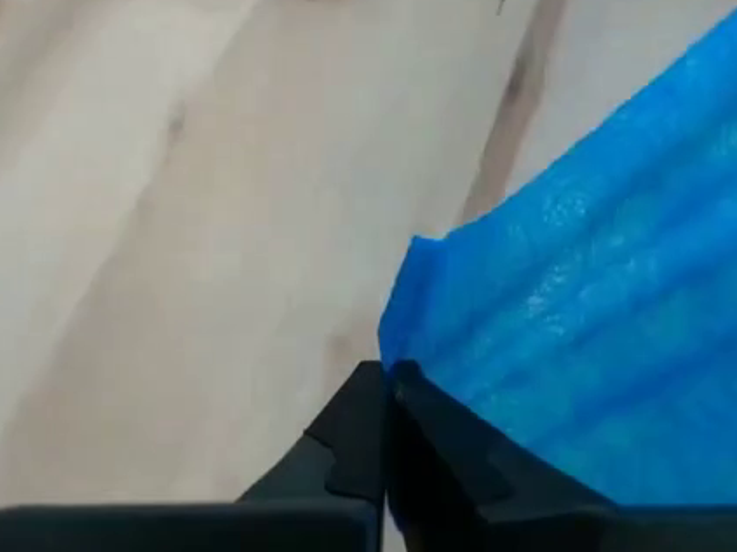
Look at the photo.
Question: Check which of point <455, 159> and point <370, 403> is farther from the camera.
Answer: Point <455, 159>.

Question: Between point <290, 9> and point <455, 159>, what's the distance (centimetres)?
Answer: I get 8.1 centimetres.

Question: How far is point <244, 451> located from point <180, 112> (centimetres)?
Answer: Around 10.6 centimetres.

Question: Length of the straight line joining point <370, 403> and point <162, 46> (centimetres)?
Answer: Roughly 15.4 centimetres in a straight line.

